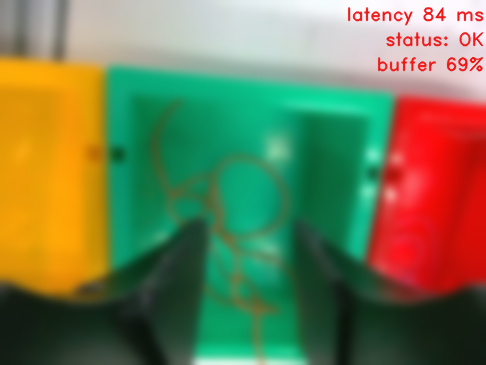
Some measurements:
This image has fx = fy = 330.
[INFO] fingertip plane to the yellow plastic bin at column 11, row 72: 3.4cm
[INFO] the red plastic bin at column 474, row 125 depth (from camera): 14.6cm
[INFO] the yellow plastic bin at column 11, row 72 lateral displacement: left: 9.4cm
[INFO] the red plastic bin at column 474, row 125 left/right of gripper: right
